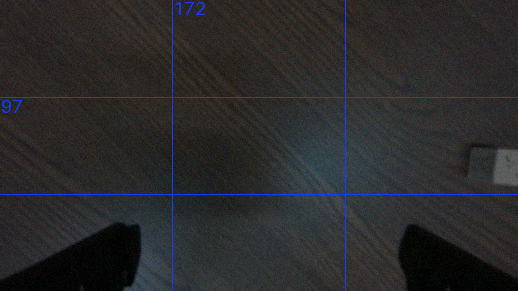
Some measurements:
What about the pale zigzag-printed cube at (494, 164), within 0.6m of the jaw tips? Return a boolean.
True

